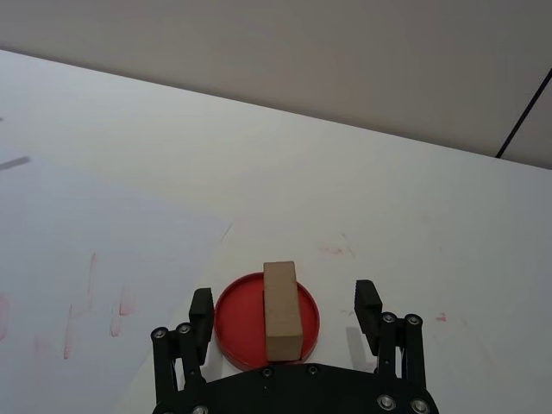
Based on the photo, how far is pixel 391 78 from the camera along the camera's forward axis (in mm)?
351

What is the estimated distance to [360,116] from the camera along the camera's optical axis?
0.387 meters

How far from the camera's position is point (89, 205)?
0.276 meters

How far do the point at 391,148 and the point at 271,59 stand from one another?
16.3 cm

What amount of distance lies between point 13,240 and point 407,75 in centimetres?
37.8

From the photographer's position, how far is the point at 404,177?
33.1 cm

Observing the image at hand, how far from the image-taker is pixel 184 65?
40.8 centimetres

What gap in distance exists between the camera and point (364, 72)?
0.355m

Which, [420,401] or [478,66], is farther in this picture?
[478,66]

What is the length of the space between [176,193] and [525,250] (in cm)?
30.0

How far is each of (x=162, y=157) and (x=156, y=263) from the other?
11.9cm

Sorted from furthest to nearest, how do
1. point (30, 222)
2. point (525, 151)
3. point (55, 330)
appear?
1. point (525, 151)
2. point (30, 222)
3. point (55, 330)

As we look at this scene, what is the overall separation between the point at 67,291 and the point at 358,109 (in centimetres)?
32.6

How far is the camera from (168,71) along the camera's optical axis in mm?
418

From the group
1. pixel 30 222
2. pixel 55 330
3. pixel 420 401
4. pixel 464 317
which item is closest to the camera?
pixel 420 401

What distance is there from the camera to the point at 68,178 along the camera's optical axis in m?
0.295

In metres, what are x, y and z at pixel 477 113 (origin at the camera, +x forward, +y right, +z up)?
(0.349, 0.208, 0.098)

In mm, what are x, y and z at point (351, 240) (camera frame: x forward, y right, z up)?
(274, 60, -27)

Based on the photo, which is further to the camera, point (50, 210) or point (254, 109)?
point (254, 109)

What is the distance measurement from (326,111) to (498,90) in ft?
0.568

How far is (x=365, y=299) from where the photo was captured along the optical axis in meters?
0.164

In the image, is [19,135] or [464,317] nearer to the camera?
[464,317]

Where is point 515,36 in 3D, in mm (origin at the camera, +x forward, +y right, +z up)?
(297, 210, 151)
